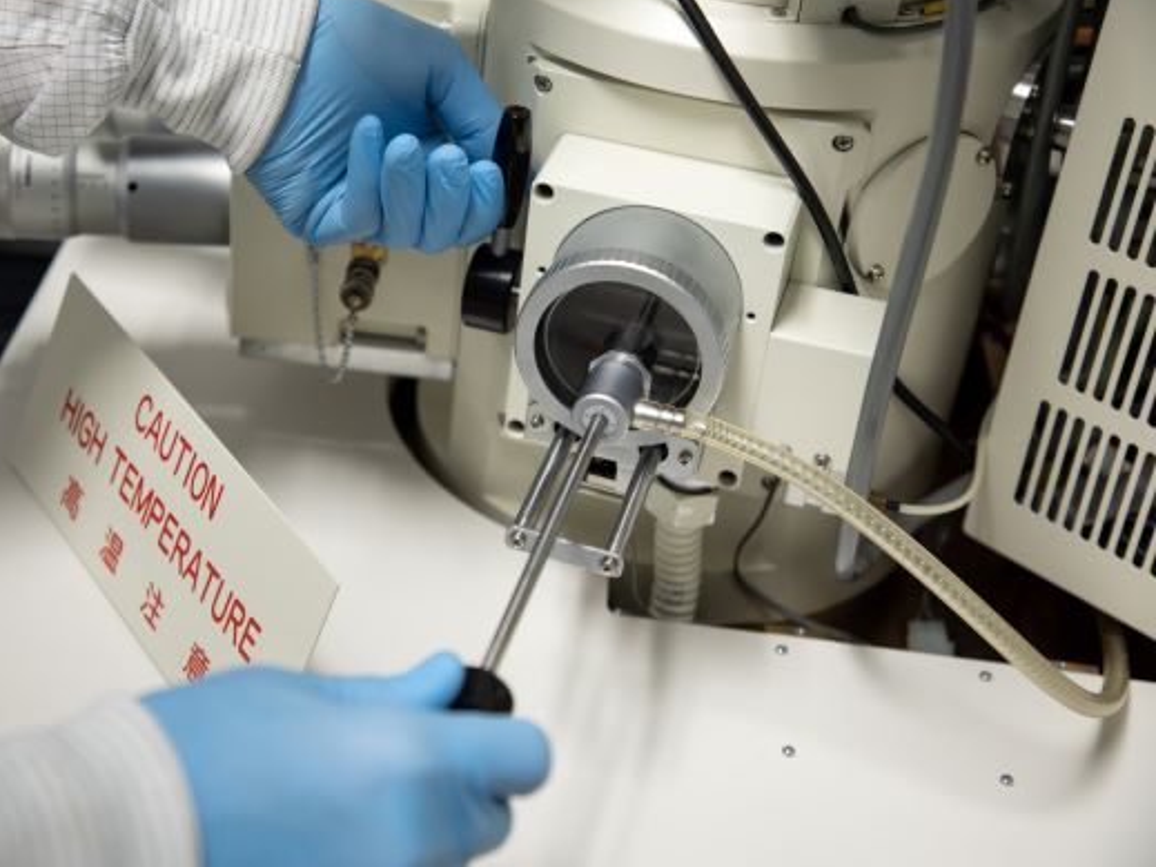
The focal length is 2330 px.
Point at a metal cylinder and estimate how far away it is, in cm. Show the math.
Pixel: (631, 310)
Endpoints: (517, 362), (733, 266)
Span in the image = sqrt((733 - 517)**2 + (362 - 266)**2) = 236 px
Actual span ~ 9.2 cm
Distance = focal length * actual span / span in the image = 2330 * 9.2 / 236 = 90.8 cm
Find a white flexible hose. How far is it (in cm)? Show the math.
Pixel: (912, 560)
Endpoints: (644, 404), (1121, 703)
Span in the image = sqrt((1121 - 644)**2 + (703 - 404)**2) = 563 px
Actual span ~ 21.6 cm
Distance = focal length * actual span / span in the image = 2330 * 21.6 / 563 = 89.4 cm
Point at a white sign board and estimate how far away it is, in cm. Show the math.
Pixel: (161, 507)
Endpoints: (50, 346), (290, 667)
Span in the image = sqrt((290 - 50)**2 + (667 - 346)**2) = 401 px
Actual span ~ 16.5 cm
Distance = focal length * actual span / span in the image = 2330 * 16.5 / 401 = 95.9 cm
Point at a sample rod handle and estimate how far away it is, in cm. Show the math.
Pixel: (544, 542)
Endpoints: (488, 669), (602, 415)
Span in the image = sqrt((602 - 488)**2 + (669 - 415)**2) = 278 px
Actual span ~ 10.0 cm
Distance = focal length * actual span / span in the image = 2330 * 10.0 / 278 = 83.8 cm
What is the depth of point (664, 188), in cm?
90.5
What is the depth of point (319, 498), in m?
1.053
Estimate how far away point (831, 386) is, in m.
0.920
